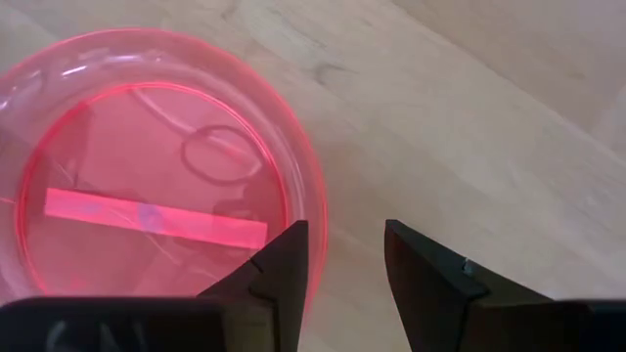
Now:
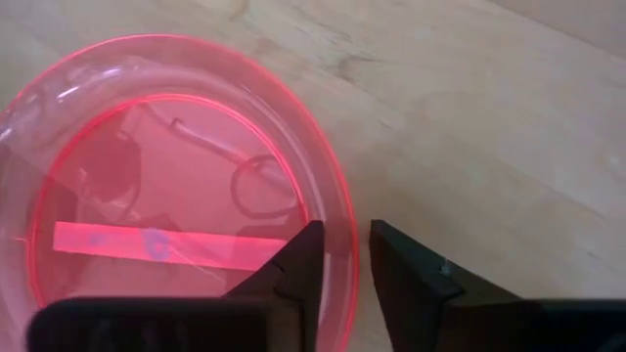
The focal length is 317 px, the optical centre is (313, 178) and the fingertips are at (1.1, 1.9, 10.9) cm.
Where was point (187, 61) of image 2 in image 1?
[185, 57]
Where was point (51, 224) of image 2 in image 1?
[42, 190]
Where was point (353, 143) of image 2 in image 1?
[322, 136]
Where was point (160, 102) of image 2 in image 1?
[152, 87]
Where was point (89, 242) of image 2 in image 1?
[80, 210]
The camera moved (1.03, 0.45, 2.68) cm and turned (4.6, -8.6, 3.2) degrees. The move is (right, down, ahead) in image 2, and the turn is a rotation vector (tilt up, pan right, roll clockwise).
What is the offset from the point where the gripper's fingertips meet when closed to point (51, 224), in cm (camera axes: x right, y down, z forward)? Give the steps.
Match in image 1: (42, 190)
Lens distortion: small
Without the rotation = (42, 190) rotated by (-4.6, 8.6, -3.2) degrees = (115, 225)
Parallax in x = 115 - 51 = 64 px
Pixels from centre = 115 - 313 = -198 px
Depth = (focal length × move right - pixels from centre × move ahead) / parallax = (317 × 1.03 - (-198) × 2.68) / 64 = (326.51 - (-530.64)) / 64 = 857.15 / 64 = 13.4 cm
Right of the camera ≈ -11.3 cm
Down from the camera ≈ 2.0 cm
Offset = (right, down, depth) - fingertips = (-11.3, 2.0, 13.4) - (1.1, 1.9, 10.9) = (-12.4, 0.1, 2.5) cm
Between the fingers? no
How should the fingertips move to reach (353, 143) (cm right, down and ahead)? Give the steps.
Match in image 1: (322, 136)
Lens distortion: small
Without the rotation = (322, 136) rotated by (-4.6, 8.6, -3.2) degrees = (368, 159)
Parallax in y = 159 - 143 = 16 px
Pixels from centre = 159 - 178 = -19 px
Depth = (focal length × move down - pixels from centre × move ahead) / parallax = (317 × 0.45 - (-19) × 2.68) / 16 = (142.65 - (-50.92)) / 16 = 193.57 / 16 = 12.1 cm
Right of the camera = (x - centre x) × depth / focal length = (353 - 313) × 12.1 / 317 = 1.5 cm
Down from the camera = (y - centre y) × depth / focal length = (143 - 178) × 12.1 / 317 = -1.3 cm
Offset = (right, down, depth) - fingertips = (1.5, -1.3, 12.1) - (1.1, 1.9, 10.9) = (0.4, -3.2, 1.2) cm
Between the fingers? no
